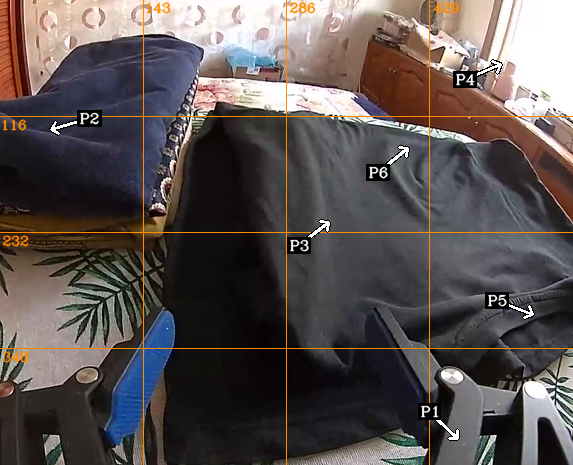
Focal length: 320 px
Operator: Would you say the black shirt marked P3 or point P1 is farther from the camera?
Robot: The black shirt marked P3
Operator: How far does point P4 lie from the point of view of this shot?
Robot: About 123.3 centimeters
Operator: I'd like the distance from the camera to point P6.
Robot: About 34.5 centimeters
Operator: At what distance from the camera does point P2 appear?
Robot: About 13.8 centimeters
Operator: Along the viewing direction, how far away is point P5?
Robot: About 17.5 centimeters
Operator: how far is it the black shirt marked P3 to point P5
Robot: About 17.3 centimeters
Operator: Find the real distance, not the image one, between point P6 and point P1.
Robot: About 34.5 centimeters
